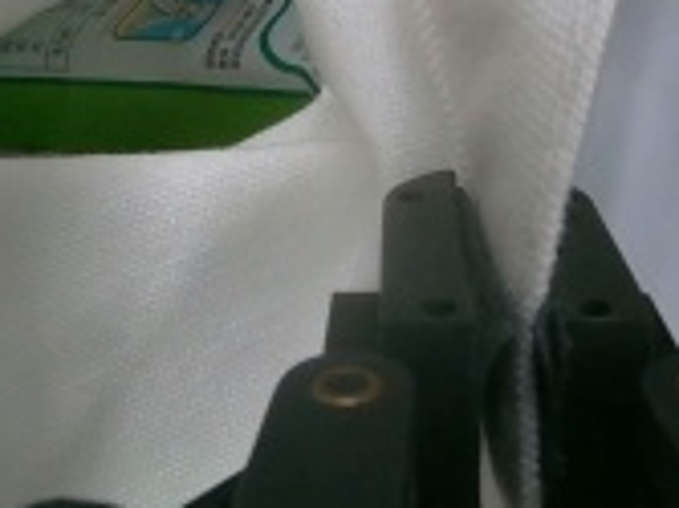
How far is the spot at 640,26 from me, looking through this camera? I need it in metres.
0.263 m
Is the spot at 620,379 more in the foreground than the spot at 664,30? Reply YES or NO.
YES
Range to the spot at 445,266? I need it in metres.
0.086 m
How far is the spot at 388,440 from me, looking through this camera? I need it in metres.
0.065 m
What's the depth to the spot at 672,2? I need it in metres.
0.270 m
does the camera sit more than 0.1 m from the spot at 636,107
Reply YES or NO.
YES
